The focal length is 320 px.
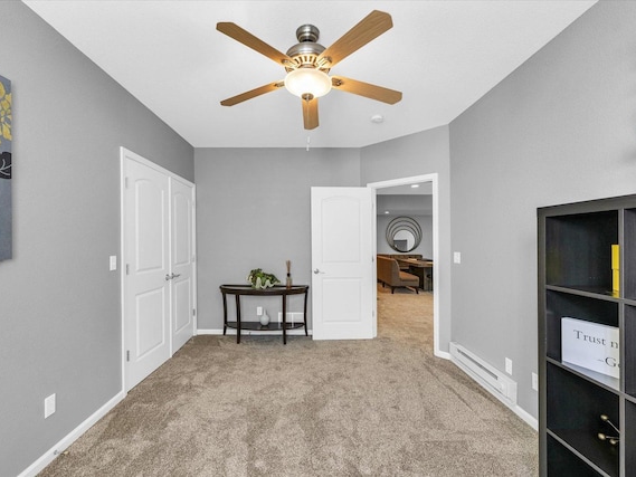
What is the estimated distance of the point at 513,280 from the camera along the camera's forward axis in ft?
8.09

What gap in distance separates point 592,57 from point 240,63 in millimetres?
2070

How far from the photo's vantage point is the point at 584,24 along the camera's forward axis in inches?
72.2

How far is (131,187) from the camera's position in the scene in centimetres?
269

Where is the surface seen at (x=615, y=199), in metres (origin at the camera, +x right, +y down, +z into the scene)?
(1.06, -0.14, 1.19)

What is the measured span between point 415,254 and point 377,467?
8641mm

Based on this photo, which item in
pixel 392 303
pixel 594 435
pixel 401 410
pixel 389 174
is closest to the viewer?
pixel 594 435

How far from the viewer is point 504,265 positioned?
8.41ft

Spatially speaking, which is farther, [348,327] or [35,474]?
[348,327]

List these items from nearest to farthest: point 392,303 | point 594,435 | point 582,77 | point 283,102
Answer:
point 594,435 < point 582,77 < point 283,102 < point 392,303

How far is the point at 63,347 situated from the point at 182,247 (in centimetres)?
193

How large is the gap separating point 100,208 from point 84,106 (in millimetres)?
696

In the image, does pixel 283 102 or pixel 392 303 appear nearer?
pixel 283 102

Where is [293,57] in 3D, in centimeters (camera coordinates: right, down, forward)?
(-13, -96, 169)

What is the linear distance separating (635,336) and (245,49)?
7.84ft

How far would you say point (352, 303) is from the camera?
4.09 metres

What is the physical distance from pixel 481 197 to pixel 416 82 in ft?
3.74

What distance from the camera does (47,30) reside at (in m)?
1.79

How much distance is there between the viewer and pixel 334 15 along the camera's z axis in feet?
5.76

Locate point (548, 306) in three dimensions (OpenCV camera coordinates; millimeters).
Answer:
(1043, 310, 1504)

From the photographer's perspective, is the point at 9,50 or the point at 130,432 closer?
the point at 9,50

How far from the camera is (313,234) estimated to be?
13.3ft

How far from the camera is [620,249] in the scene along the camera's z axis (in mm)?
1186
